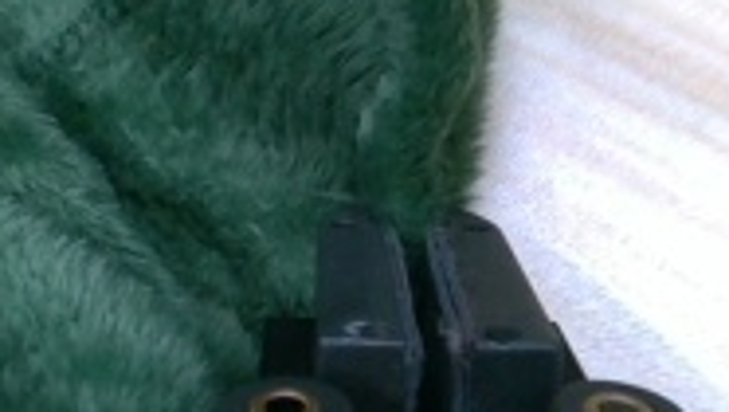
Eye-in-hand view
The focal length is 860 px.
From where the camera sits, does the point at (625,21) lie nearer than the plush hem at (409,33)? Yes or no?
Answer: no
